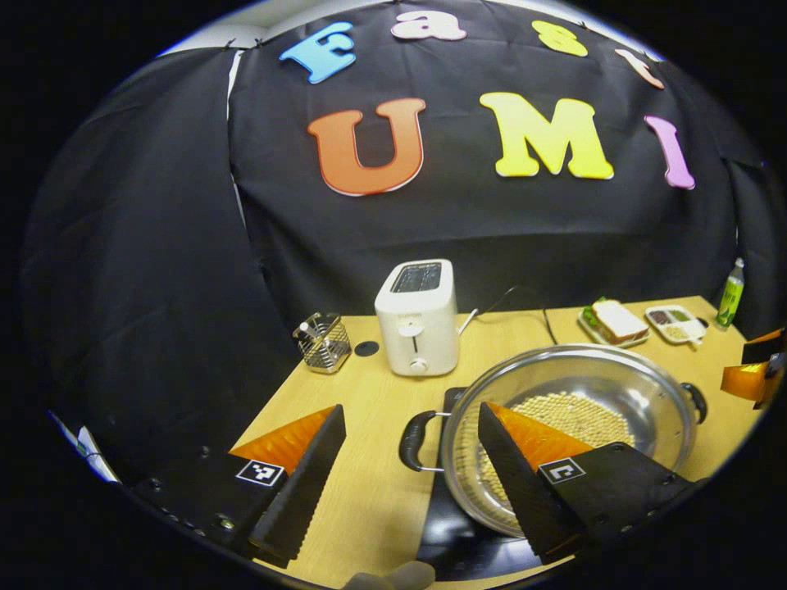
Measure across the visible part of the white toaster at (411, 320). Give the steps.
Physical size ~ 11.7 cm
Edge pixels: (380, 324), (456, 315)
Size in pixels = sqrt((456 - 380)**2 + (324 - 315)**2) = 77 px
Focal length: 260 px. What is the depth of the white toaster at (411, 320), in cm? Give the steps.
Distance from the camera = focal length * physical size / size in pixels = 260 * 11.7 / 77 = 39.5 cm
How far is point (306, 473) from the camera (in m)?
0.074
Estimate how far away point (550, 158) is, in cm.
48.9
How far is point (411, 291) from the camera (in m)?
0.422
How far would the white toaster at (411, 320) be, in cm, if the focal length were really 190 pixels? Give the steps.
Distance from the camera = focal length * physical size / size in pixels = 190 * 11.7 / 77 = 28.9 cm
